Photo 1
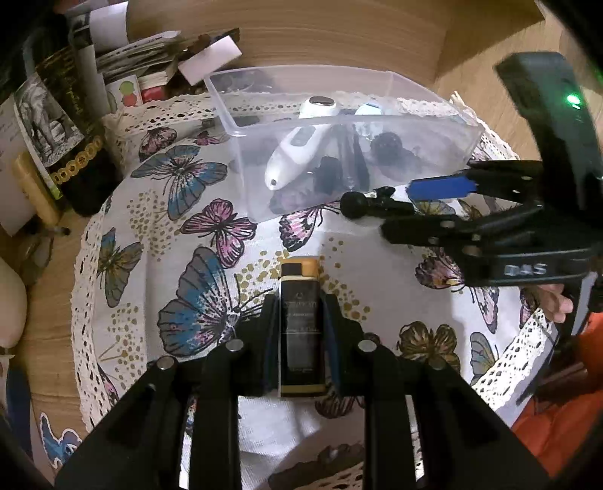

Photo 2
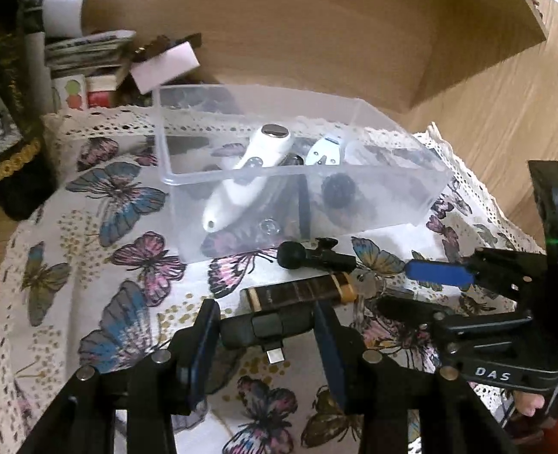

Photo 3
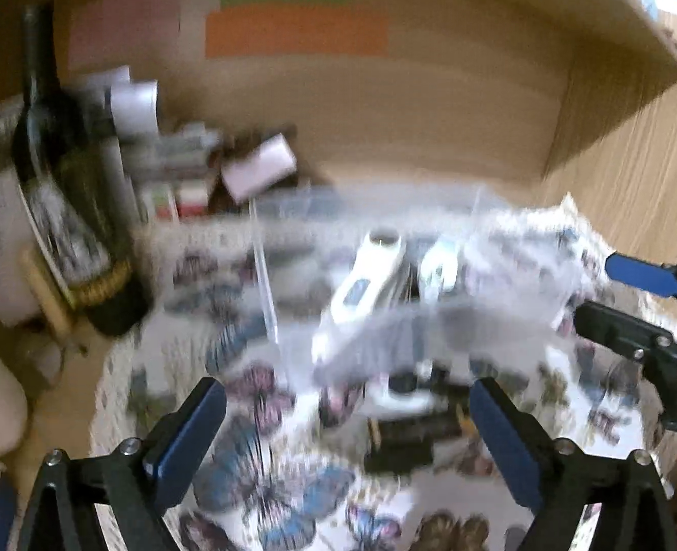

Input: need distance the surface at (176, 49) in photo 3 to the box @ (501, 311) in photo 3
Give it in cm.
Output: Looks like 40.5 centimetres.
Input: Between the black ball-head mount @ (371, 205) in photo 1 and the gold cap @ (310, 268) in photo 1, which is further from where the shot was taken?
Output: I think the black ball-head mount.
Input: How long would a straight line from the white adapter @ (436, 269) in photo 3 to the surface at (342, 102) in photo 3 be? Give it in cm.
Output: Roughly 22.5 centimetres.
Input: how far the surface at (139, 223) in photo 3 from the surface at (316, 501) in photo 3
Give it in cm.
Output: approx 26.1 centimetres
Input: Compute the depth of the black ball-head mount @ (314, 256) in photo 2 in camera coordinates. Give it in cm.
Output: It's 18.5 centimetres away.
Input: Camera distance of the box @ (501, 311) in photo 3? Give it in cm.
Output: About 20.6 centimetres.
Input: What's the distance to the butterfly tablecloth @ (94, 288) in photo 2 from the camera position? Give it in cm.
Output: Maybe 13.6 centimetres.
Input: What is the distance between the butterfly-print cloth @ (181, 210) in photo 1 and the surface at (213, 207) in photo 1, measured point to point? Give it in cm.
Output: 2.6 centimetres
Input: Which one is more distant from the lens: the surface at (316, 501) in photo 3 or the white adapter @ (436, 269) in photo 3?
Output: My answer is the white adapter @ (436, 269) in photo 3.
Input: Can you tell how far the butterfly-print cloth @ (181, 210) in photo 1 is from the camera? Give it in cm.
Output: About 15.8 centimetres.
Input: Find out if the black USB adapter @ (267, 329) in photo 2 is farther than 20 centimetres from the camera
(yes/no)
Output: No.
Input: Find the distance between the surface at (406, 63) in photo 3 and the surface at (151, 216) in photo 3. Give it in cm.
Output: 32.8 centimetres or so.
